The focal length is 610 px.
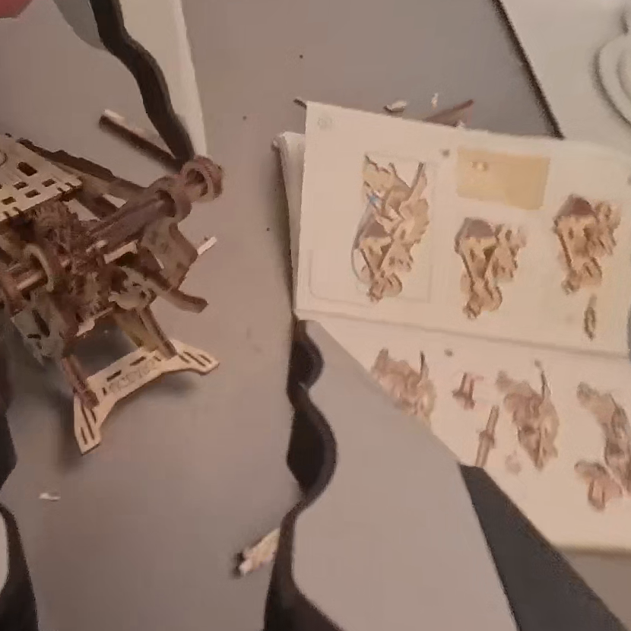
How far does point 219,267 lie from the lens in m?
0.246

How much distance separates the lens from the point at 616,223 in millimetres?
322

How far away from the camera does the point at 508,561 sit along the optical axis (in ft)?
0.268

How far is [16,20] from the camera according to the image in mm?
251

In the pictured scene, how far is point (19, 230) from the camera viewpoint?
0.163 m

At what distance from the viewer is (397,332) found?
0.875 feet

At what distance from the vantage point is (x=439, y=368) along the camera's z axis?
0.265m

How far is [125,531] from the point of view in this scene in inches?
7.13
